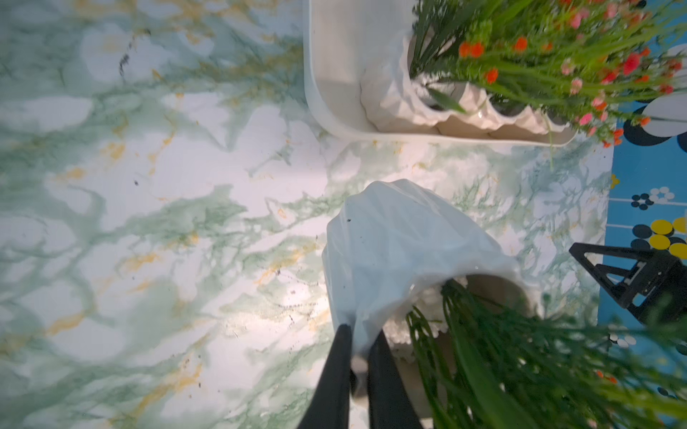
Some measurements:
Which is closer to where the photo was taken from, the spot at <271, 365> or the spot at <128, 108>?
the spot at <128, 108>
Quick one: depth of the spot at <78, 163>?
roughly 19.5cm
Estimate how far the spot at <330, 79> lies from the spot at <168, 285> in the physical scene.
roughly 25.2cm
